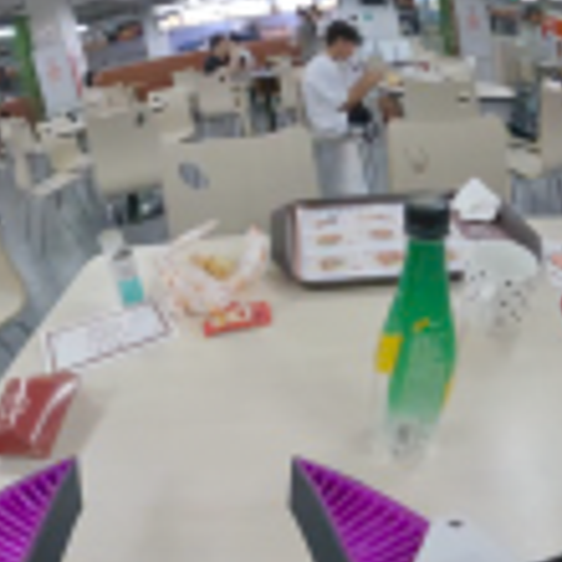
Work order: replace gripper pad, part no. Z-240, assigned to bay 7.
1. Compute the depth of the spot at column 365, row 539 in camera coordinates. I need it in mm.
Around 96 millimetres.
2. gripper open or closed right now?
The gripper is open, with its two jaws well apart.
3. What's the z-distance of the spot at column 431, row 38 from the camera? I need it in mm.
About 6097 millimetres from the camera.
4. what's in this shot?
A gripper is over a pale table holding a green bottle, a tray, and food wrappers, with chairs and people in a large dining area behind.
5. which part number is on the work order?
The part number is Z-240.
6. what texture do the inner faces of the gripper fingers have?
Parallel ridges
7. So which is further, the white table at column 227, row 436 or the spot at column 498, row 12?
The spot at column 498, row 12 is further.
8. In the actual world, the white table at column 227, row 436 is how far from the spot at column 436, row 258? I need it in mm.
Around 251 millimetres.
